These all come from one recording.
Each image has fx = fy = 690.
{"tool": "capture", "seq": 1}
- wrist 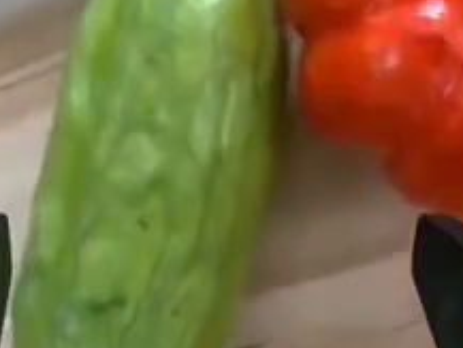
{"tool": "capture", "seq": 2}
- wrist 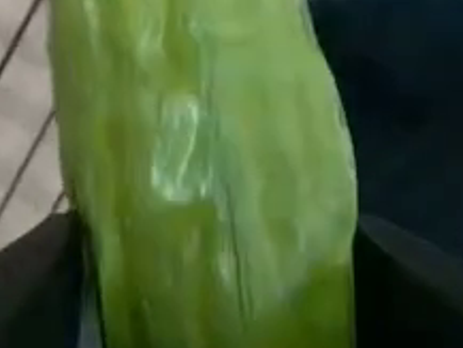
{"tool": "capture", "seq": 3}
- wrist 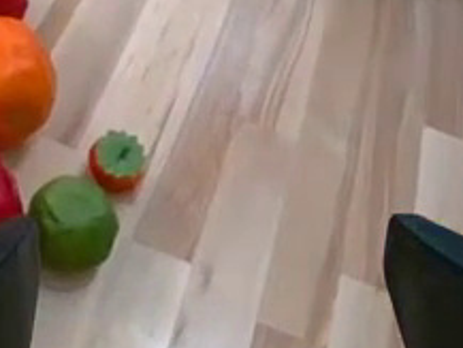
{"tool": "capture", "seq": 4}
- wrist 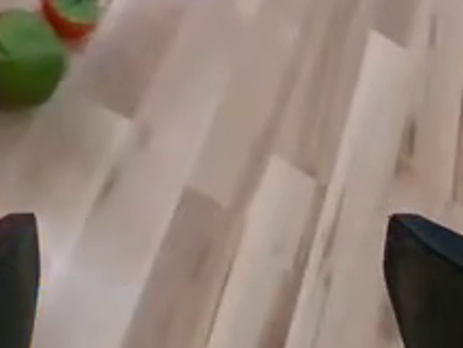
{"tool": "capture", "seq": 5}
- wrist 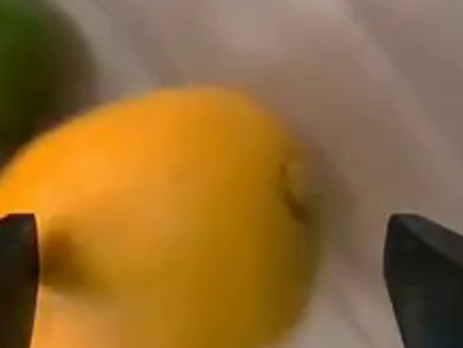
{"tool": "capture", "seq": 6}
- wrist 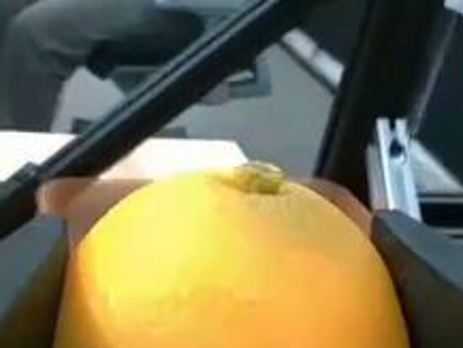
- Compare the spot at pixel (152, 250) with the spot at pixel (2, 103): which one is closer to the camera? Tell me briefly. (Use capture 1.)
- Closer: the spot at pixel (152, 250)
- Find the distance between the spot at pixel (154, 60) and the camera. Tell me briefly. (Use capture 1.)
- Maybe 12.4 centimeters.
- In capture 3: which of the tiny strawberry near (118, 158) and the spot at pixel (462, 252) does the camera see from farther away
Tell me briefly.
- The tiny strawberry near (118, 158) is further away.
